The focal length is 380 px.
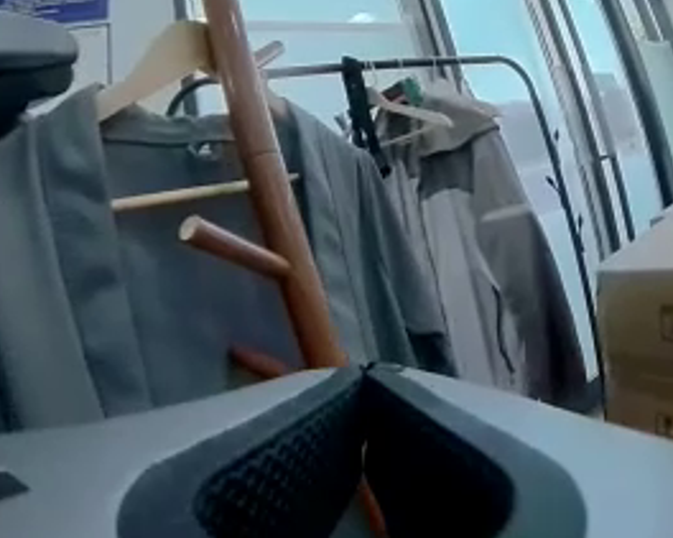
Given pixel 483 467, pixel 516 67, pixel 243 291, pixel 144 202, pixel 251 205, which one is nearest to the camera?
pixel 483 467

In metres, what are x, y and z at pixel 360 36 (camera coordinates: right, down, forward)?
(0.081, -0.858, 1.256)

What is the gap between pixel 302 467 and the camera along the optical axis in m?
0.10

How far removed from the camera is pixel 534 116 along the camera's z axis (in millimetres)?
1077

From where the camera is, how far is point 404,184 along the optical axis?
2.898ft

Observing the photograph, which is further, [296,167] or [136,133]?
[296,167]

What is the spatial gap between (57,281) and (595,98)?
7.234ft

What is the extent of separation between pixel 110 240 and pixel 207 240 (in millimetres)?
70

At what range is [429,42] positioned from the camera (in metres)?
1.26

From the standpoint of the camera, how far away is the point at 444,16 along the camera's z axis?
51.90 inches

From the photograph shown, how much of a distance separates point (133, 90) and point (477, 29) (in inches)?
65.53

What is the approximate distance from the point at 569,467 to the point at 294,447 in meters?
0.06

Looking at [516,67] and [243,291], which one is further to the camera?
[516,67]

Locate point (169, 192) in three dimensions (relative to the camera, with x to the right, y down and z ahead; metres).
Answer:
(-0.124, -0.052, 0.272)

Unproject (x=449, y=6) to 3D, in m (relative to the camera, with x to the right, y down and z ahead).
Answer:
(0.485, -1.113, 1.348)

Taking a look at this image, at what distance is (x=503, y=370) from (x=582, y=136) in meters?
1.36

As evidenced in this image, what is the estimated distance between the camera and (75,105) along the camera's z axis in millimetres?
211

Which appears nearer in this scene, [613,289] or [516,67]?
[613,289]

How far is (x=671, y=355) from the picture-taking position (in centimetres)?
33.6

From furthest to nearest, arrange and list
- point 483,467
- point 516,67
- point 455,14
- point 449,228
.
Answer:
point 455,14 → point 516,67 → point 449,228 → point 483,467

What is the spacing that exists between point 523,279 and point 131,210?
2.400 ft

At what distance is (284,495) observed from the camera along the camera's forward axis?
0.09 meters

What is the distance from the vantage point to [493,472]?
0.07 m
